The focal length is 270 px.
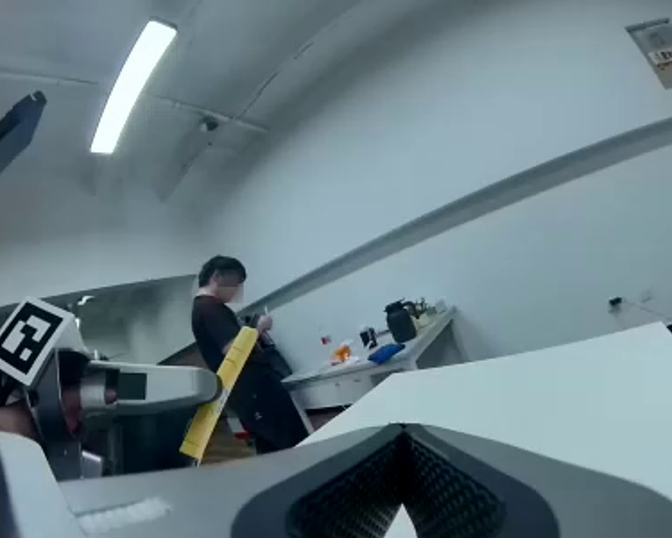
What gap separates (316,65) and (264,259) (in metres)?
2.05

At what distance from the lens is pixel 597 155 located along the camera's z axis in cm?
116.2

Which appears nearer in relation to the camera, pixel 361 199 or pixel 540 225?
pixel 540 225

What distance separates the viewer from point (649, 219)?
98.1 centimetres

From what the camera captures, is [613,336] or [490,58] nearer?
[613,336]

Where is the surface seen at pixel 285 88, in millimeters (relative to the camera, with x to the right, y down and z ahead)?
(-589, -1830, 2641)

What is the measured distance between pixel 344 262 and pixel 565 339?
1913mm

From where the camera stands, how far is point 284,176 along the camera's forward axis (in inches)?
111.34

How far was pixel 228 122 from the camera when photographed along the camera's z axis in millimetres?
2935

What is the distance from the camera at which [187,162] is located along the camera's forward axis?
3525mm

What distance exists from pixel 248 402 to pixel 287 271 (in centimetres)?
174.0

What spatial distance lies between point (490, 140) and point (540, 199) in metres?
0.53

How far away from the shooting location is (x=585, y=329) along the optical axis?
1301 millimetres

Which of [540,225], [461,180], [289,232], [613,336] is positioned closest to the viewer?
[613,336]

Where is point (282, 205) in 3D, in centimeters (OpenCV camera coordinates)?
(-56.3, -65.3, 287.9)

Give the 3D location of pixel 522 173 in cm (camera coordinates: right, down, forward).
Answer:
(117.1, -67.4, 146.0)

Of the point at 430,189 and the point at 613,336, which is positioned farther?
the point at 430,189

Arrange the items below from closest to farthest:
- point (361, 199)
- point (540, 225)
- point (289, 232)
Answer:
point (540, 225)
point (361, 199)
point (289, 232)

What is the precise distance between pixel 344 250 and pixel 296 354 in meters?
1.40

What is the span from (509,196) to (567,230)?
0.46 metres

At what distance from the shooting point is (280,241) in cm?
294.2

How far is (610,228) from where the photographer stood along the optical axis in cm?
116.0

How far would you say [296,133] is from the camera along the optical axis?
267.3 cm
